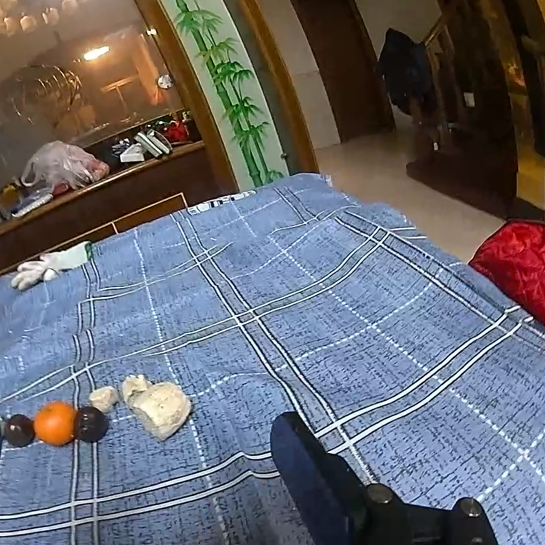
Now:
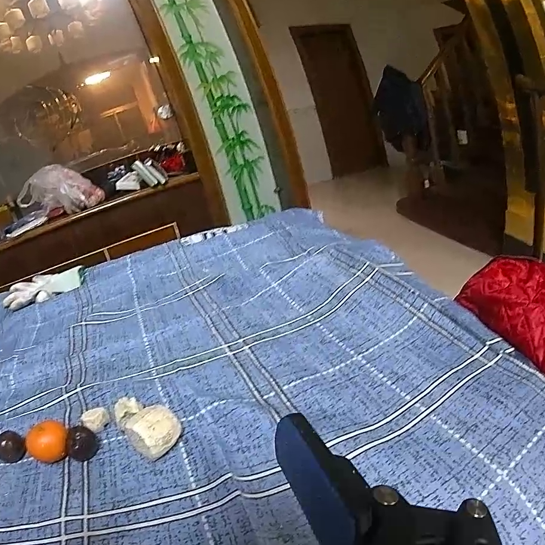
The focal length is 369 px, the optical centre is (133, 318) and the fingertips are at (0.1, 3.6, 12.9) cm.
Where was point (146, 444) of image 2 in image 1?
[154, 423]
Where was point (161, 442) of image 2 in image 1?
[170, 420]
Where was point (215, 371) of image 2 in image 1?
[225, 344]
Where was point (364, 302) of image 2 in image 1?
[377, 268]
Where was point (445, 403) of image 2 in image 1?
[464, 375]
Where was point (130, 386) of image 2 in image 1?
[139, 363]
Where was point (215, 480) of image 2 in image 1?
[226, 460]
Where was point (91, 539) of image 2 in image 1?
[100, 524]
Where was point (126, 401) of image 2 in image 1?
[134, 379]
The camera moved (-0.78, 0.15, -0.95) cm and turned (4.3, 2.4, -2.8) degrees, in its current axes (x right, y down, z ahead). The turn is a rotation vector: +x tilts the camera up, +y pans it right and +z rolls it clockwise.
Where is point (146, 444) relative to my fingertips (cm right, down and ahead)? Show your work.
In image 1: (154, 423)
Lens distortion: small
Corrected for the turn = (154, 423) rotated by (-4.3, -2.4, 2.8) degrees = (133, 454)
Parallax in x = 133 - 146 = -13 px
Pixels from centre = 133 - 133 = 0 px
Depth = (focal length * move right - pixels from centre * move ahead) / parallax = (369 * (-0.78) - 0 * (-0.95)) / (-13) = (-287.82 - 0) / (-13) = -287.82 / (-13) = 22.1 cm
Right of the camera ~ 0.8 cm
Down from the camera ~ 7.9 cm
Offset = (right, down, depth) - fingertips = (0.8, 7.9, 22.1) - (0.1, 3.6, 12.9) = (0.7, 4.3, 9.2) cm
Is that point where the fingertips would close? no
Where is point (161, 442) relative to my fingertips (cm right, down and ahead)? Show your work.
In image 1: (170, 420)
Lens distortion: small
Corrected for the turn = (170, 420) rotated by (-4.3, -2.4, 2.8) degrees = (149, 451)
Parallax in x = 149 - 161 = -12 px
Pixels from centre = 149 - 133 = 16 px
Depth = (focal length * move right - pixels from centre * move ahead) / parallax = (369 * (-0.78) - 16 * (-0.95)) / (-12) = (-287.82 - (-15.2)) / (-12) = -272.62 / (-12) = 22.7 cm
Right of the camera ~ 1.8 cm
Down from the camera ~ 8.0 cm
Offset = (right, down, depth) - fingertips = (1.8, 8.0, 22.7) - (0.1, 3.6, 12.9) = (1.7, 4.4, 9.8) cm
Is that point where the fingertips would close? no
